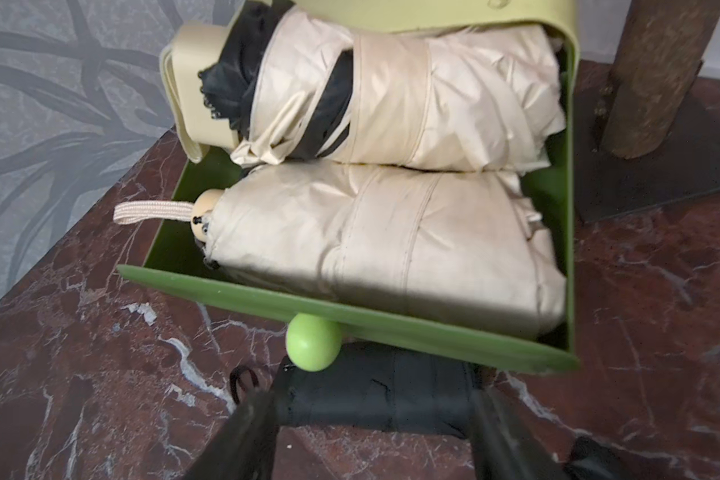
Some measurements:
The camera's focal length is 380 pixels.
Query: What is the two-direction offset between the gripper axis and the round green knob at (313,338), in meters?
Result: 0.024 left, 0.032 down
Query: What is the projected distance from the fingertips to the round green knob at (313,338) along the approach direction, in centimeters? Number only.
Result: 5.0
